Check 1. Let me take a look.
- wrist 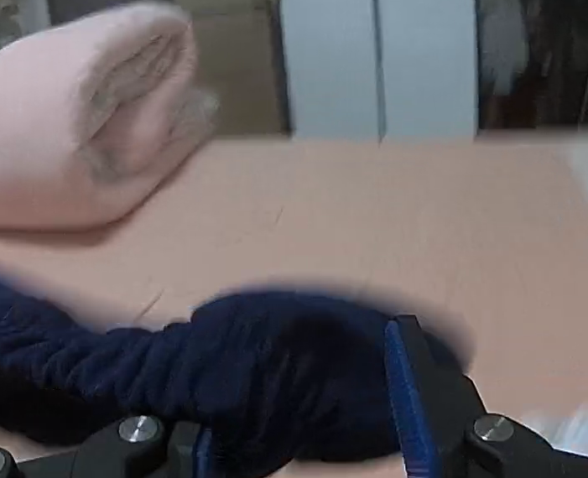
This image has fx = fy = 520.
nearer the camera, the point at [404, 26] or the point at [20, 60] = point at [20, 60]
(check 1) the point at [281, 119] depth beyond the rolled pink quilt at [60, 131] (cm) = 132.8
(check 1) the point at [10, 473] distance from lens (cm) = 6.6
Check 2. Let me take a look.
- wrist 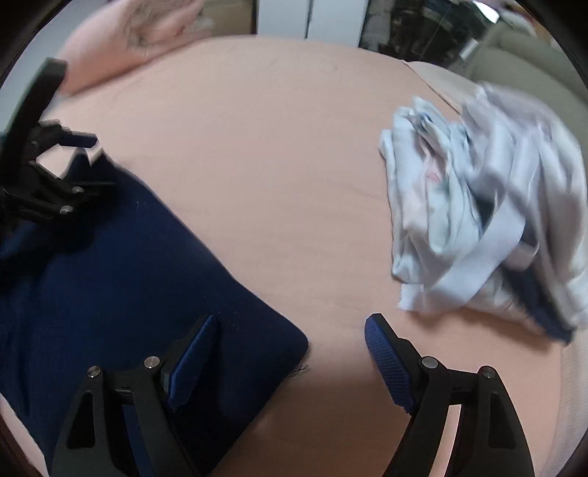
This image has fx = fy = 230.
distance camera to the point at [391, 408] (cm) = 9.9
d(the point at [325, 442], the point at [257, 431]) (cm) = 3.8
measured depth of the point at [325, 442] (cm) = 9.0
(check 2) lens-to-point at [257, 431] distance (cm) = 9.0
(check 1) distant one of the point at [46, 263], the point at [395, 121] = point at [395, 121]
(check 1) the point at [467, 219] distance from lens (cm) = 92.0
